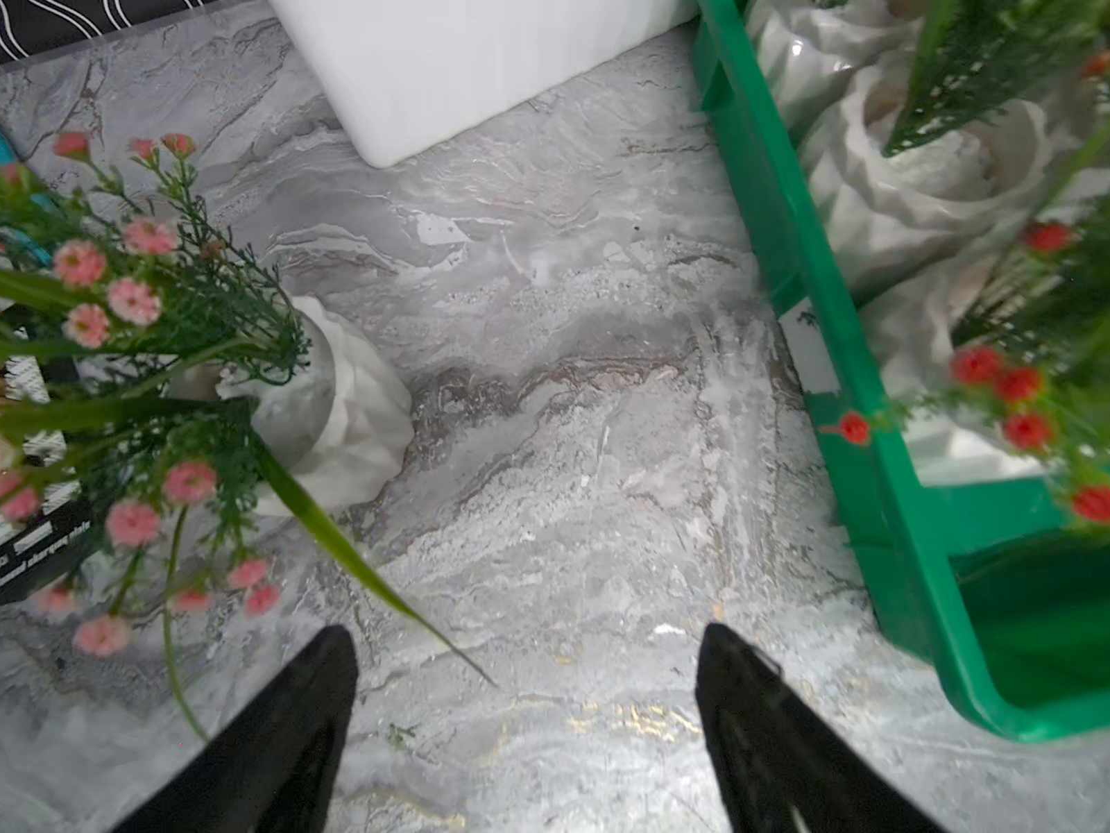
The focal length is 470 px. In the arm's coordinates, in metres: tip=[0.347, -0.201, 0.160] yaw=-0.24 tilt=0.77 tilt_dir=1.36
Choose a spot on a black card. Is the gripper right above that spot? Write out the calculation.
Black card: at (18, 563)
Going straight down, the gripper lands at: (537, 593)
Error right in the image ≈ -0.259 m
Error up in the image ≈ 0.015 m
Image right, in the arm's axes = (cos(yaw), sin(yaw)) = (cos(-0.24), sin(-0.24)) = (0.971, -0.238)
Image up, in the arm's axes = (-sin(yaw), cos(yaw)) = (0.238, 0.971)
Move = error right × image right + error up × image up = -0.259 × (0.971, -0.238) + 0.015 × (0.238, 0.971) = (-0.248, 0.076) m
Goal = tip + move = (0.347, -0.201) + (-0.248, 0.076) = (0.099, -0.125) m
Length of the move = √((-0.248)² + 0.076²) = 0.259 m
Lined up (within 0.02 m)? 0.259 ≥ 0.02, so no
